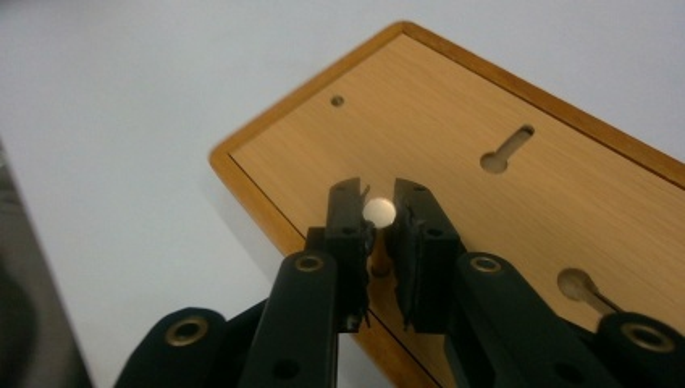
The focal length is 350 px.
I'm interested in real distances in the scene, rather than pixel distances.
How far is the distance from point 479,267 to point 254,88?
0.514 feet

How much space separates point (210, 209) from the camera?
15.3 cm

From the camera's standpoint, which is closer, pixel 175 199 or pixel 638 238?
pixel 638 238

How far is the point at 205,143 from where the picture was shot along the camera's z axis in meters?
0.172

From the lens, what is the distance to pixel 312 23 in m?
0.211

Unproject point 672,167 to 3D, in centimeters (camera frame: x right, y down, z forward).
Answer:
(12.9, -1.0, 13.6)

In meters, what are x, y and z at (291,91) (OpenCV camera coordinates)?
(-0.026, -0.053, 0.183)

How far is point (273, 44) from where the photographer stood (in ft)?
0.672

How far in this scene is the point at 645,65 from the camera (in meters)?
0.170

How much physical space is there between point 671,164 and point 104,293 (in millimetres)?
229

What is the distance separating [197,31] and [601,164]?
22.8 cm

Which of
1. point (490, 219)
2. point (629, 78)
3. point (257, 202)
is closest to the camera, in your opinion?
point (490, 219)

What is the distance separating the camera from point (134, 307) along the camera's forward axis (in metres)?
0.134

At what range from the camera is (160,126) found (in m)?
0.180

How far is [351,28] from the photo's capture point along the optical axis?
0.206m

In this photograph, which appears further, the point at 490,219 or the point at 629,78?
the point at 629,78

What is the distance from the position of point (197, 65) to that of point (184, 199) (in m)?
0.090

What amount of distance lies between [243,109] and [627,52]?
0.196 m

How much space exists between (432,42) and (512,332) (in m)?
0.162

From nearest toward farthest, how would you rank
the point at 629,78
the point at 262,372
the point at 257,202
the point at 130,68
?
1. the point at 262,372
2. the point at 257,202
3. the point at 629,78
4. the point at 130,68

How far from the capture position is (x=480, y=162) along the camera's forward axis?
146 millimetres

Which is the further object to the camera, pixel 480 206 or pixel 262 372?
pixel 480 206

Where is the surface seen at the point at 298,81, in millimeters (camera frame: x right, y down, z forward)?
(-23, -60, 187)
